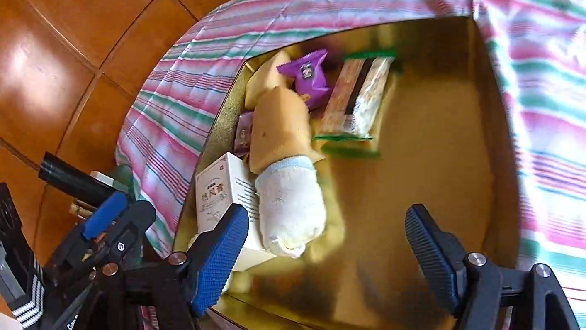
The physical width of the long cracker packet at <356, 98> comes out to 5 cm.
Measured from the camera, the long cracker packet at <356, 98> is 23 cm away.
The distance between the lens and the gold tray is 17 cm.
